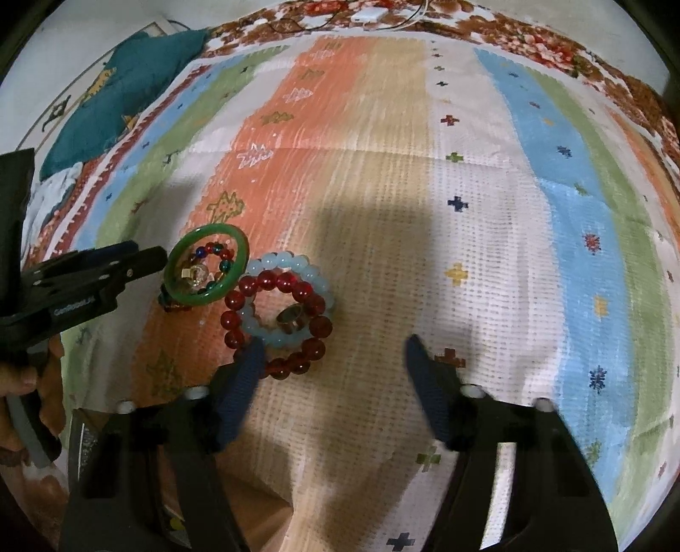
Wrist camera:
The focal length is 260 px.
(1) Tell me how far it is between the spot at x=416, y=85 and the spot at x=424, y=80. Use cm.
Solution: 2.4 cm
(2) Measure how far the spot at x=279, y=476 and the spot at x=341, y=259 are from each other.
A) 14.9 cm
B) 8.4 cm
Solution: A
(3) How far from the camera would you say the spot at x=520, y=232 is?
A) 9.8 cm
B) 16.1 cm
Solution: B
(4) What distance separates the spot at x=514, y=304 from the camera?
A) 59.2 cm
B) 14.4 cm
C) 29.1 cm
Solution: B
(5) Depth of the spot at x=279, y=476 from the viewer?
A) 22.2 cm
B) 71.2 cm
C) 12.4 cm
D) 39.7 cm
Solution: C
